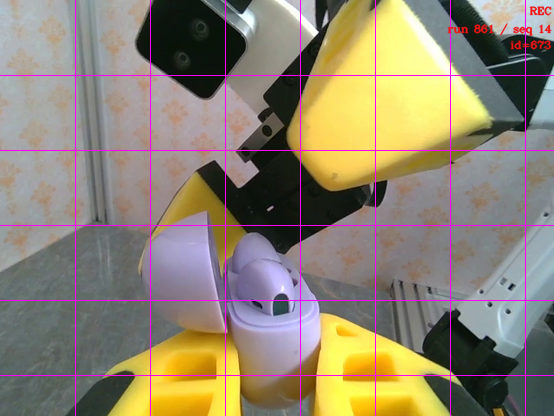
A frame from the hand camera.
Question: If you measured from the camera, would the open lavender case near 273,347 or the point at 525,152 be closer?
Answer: The open lavender case near 273,347.

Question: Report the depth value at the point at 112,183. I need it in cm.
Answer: 83.3 cm.

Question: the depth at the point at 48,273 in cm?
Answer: 62.2 cm.

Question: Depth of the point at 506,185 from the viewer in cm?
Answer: 62.1 cm.

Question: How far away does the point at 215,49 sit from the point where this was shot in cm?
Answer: 14.7 cm.

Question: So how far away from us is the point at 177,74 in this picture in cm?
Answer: 15.7 cm.

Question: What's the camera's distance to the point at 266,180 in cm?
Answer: 17.8 cm.

